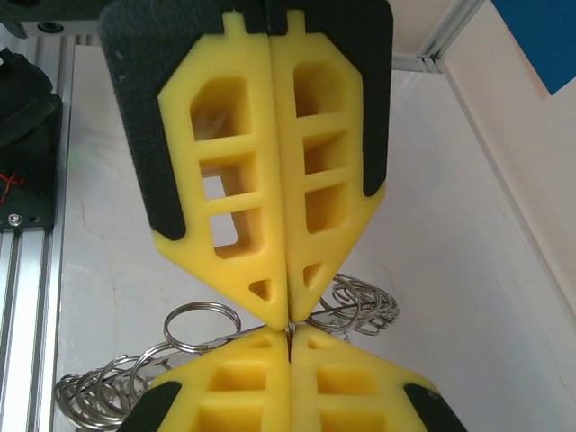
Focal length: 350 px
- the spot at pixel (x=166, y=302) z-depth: 405 millimetres
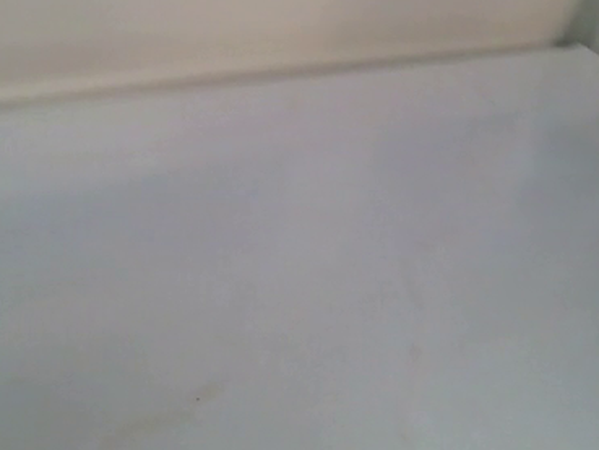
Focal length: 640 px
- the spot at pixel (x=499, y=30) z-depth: 783 millimetres
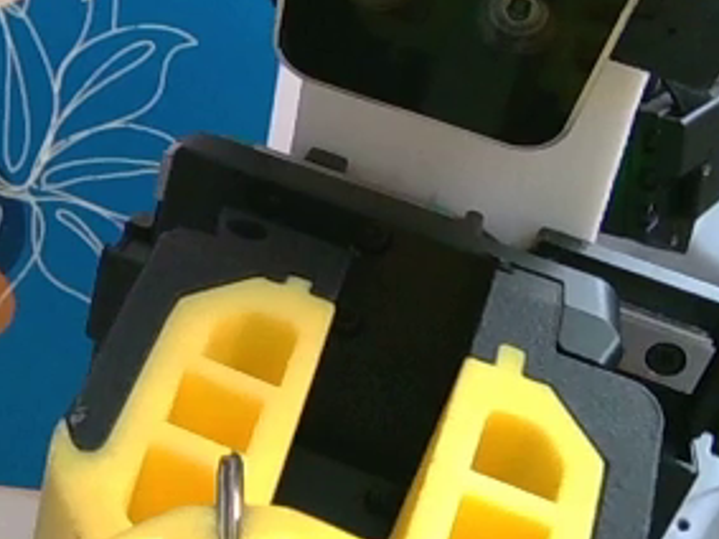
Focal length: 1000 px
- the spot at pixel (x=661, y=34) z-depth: 130 millimetres
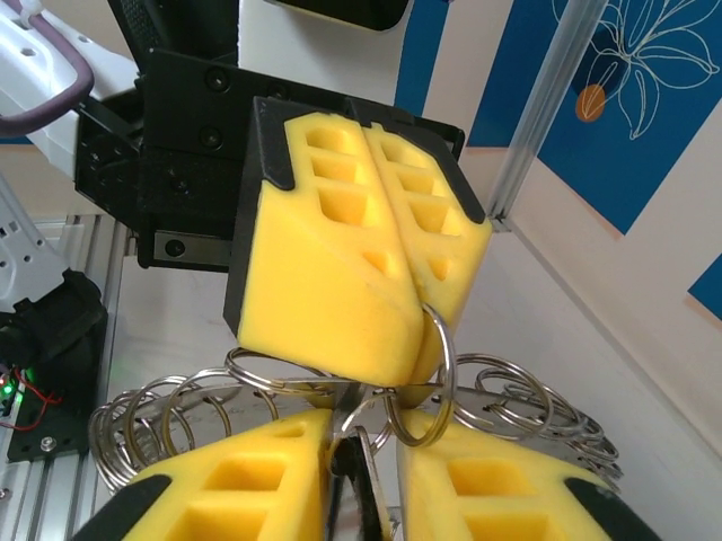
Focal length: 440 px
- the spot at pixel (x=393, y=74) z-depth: 141 millimetres
